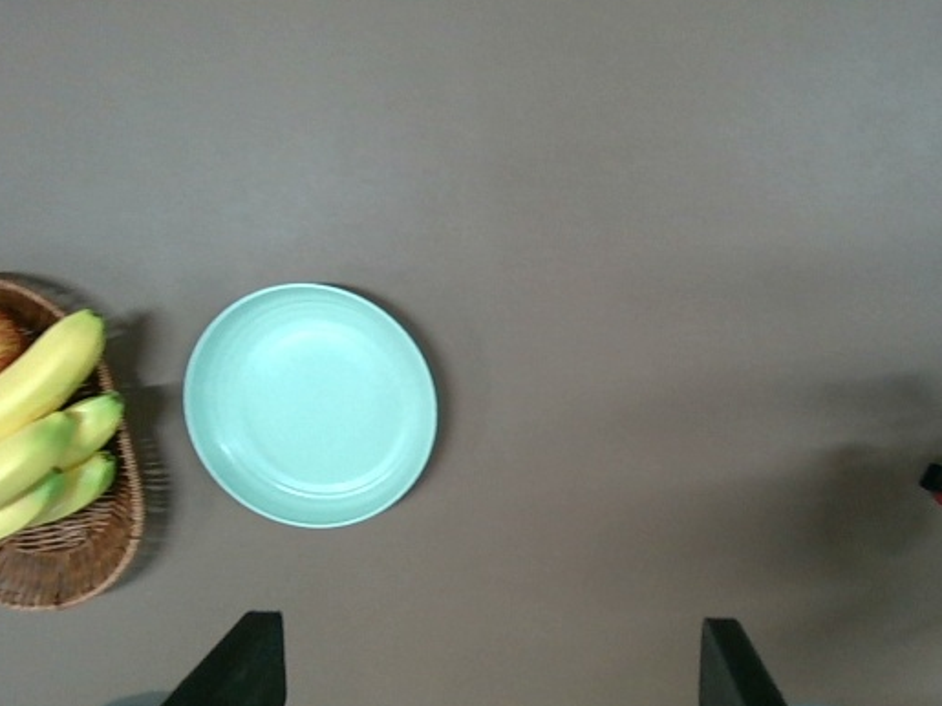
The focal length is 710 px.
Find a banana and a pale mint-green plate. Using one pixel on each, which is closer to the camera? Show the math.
Banana: pixel (46, 374), depth ~ 50.0 cm
Pale mint-green plate: pixel (310, 410), depth ~ 58.1 cm
Compare the depths: 50.0 < 58.1
Answer: banana
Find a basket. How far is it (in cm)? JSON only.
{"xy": [50, 566], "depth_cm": 59.9}
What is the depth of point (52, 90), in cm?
52.8
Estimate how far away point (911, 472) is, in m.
0.599
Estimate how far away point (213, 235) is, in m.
0.552
